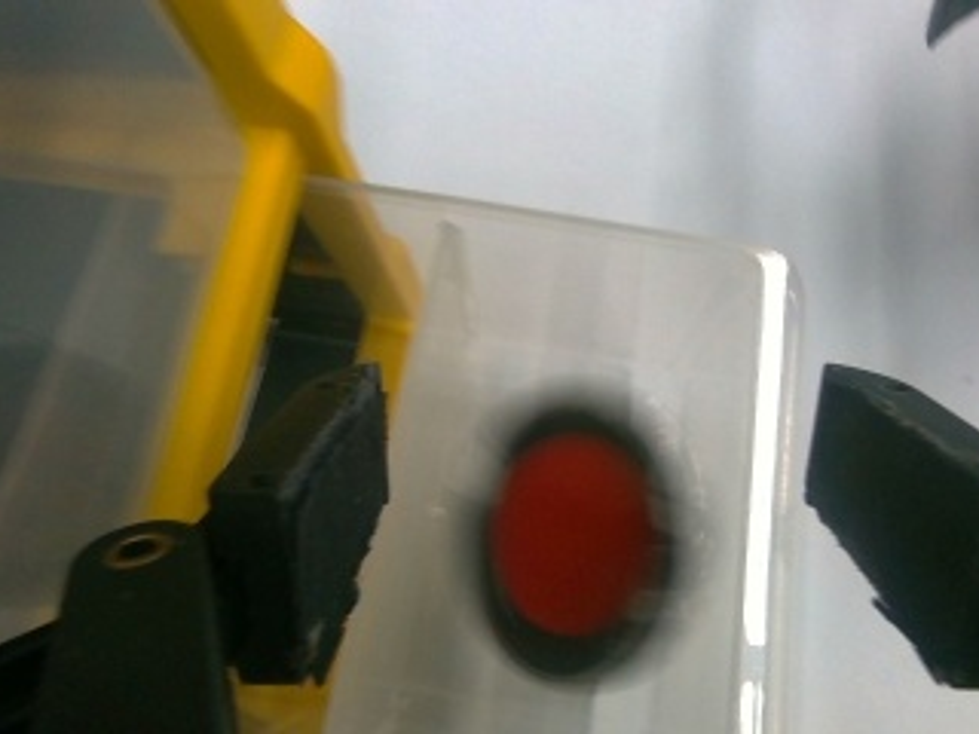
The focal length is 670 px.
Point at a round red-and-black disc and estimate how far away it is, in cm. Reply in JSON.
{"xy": [576, 527], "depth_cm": 18.8}
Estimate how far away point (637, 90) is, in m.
0.28
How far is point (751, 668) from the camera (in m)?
0.12
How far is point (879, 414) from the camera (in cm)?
8.2
